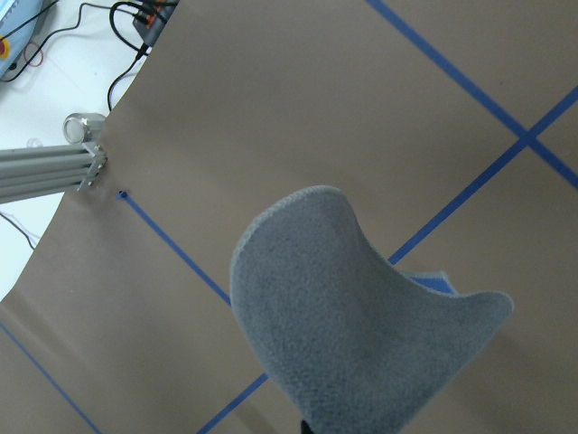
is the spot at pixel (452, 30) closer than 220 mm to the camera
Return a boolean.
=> false
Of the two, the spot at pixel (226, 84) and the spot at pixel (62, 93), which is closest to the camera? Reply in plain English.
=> the spot at pixel (226, 84)
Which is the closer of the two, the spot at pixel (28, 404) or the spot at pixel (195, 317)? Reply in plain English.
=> The spot at pixel (195, 317) is closest.
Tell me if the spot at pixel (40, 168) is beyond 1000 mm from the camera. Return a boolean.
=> false
